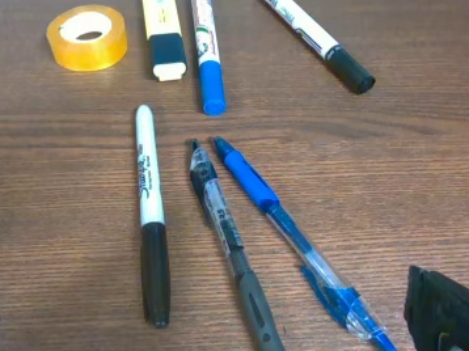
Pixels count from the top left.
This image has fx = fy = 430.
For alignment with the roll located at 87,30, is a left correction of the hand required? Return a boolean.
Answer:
true
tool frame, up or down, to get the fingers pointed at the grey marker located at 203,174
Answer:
In the end effector's frame, the vertical direction toward the grey marker located at 203,174 is down.
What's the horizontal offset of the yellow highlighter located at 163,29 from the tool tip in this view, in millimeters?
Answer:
The off-center distance of the yellow highlighter located at 163,29 from the gripper centerline is 32 millimeters left.
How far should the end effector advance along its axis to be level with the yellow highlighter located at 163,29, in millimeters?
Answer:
The forward distance from the fingertips along the tool axis to the yellow highlighter located at 163,29 is 240 millimeters.
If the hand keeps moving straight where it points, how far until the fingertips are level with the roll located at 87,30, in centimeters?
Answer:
Along the tool axis, the roll located at 87,30 sits beyond the tool tip by 24 centimeters.
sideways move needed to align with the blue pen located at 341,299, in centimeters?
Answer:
The left/right displacement of the blue pen located at 341,299 relative to the tool tip is 6 centimeters right.
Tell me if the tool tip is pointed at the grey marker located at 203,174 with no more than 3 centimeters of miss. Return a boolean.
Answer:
false
